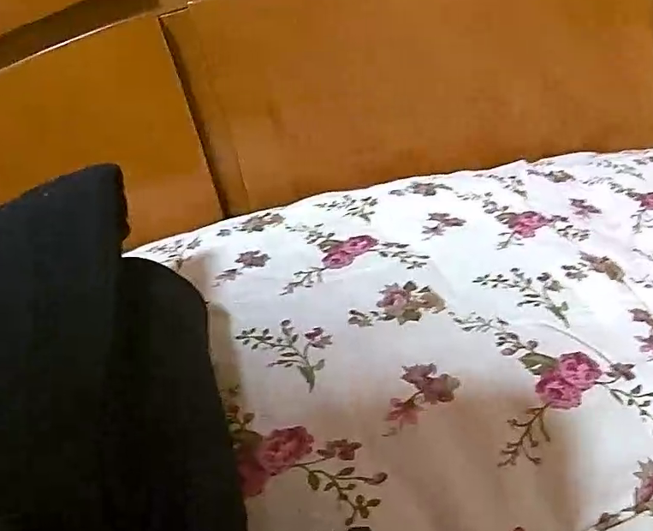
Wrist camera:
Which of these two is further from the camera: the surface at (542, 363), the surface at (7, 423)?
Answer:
The surface at (542, 363)
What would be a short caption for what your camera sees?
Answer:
Floral bedspread beside wooden panelling
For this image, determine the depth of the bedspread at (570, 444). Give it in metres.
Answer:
Approximately 0.14 m
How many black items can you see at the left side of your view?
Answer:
One
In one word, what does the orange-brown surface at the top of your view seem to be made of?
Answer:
Wood
